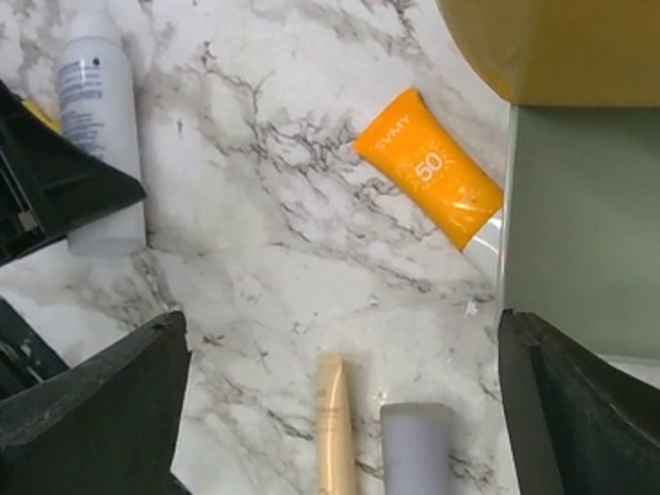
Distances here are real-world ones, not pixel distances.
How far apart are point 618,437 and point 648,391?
19 millimetres

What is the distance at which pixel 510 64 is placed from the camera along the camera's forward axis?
0.702ft

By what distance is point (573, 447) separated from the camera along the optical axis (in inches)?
3.90

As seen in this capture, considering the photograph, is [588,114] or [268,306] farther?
[268,306]

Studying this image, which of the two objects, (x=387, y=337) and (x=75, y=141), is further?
(x=75, y=141)

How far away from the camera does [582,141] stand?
0.869ft

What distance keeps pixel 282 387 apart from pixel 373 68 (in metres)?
0.183

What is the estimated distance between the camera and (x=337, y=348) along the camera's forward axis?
37.1 cm

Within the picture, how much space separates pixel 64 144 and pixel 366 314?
0.603 feet

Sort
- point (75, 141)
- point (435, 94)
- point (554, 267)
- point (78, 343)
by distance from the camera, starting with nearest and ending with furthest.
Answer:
point (554, 267) < point (435, 94) < point (75, 141) < point (78, 343)

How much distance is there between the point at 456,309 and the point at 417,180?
6.8cm

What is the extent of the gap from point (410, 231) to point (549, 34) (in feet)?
0.593

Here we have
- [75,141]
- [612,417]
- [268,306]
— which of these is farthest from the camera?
[75,141]

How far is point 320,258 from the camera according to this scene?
0.384 m

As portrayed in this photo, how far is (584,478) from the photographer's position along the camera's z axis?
0.095m

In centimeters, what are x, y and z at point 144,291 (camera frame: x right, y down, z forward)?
(-11.3, 2.7, 43.6)

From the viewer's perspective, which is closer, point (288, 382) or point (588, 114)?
point (588, 114)

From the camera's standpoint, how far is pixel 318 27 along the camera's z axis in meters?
0.408

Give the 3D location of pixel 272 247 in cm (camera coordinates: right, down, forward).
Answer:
(-3.2, 0.0, 39.9)

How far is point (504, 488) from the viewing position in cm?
32.2

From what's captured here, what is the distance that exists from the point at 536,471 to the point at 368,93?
11.54 inches

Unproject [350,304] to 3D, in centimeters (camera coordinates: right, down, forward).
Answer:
(1.1, 3.0, 37.2)

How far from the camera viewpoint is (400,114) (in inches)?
14.27
